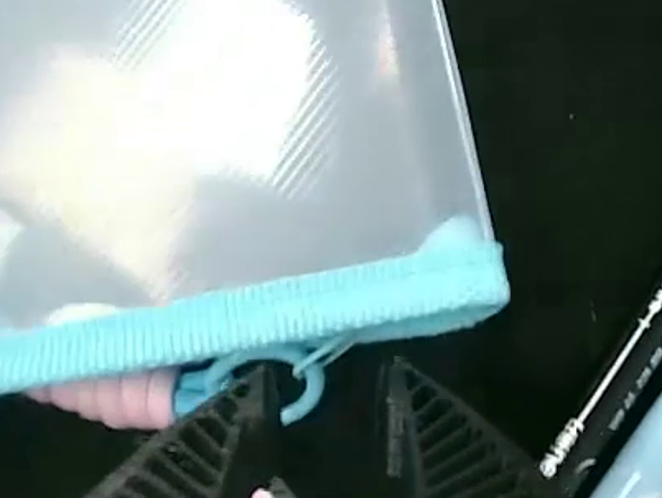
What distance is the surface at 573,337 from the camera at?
153 mm, roughly.
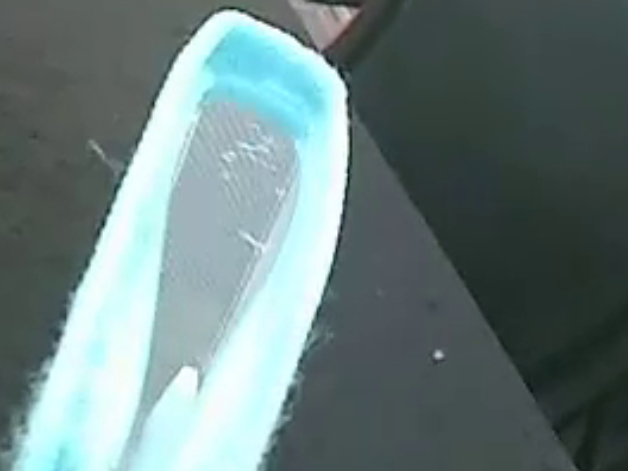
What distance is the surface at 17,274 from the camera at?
396 mm, roughly.
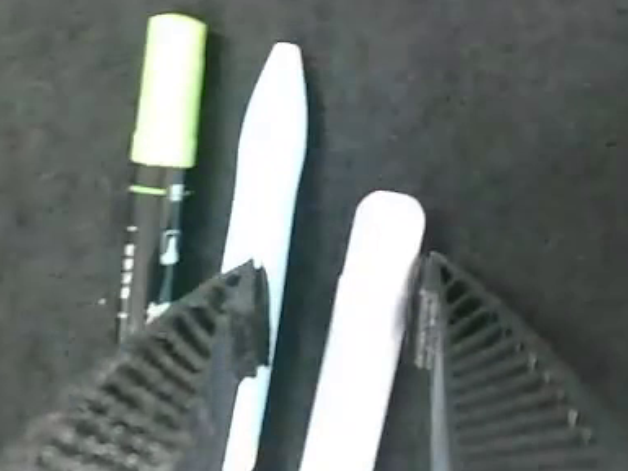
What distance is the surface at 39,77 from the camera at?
135 mm, roughly.
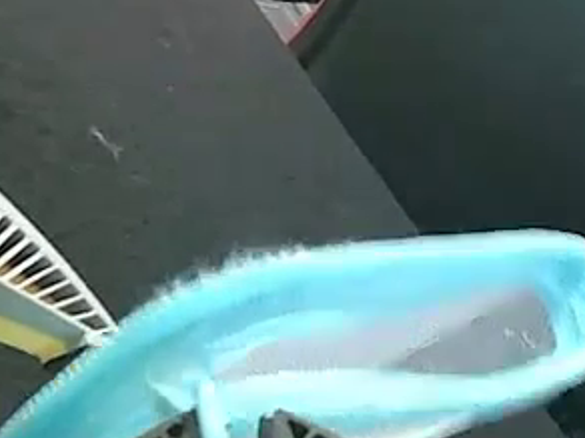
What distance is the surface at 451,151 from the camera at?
769 mm, roughly.
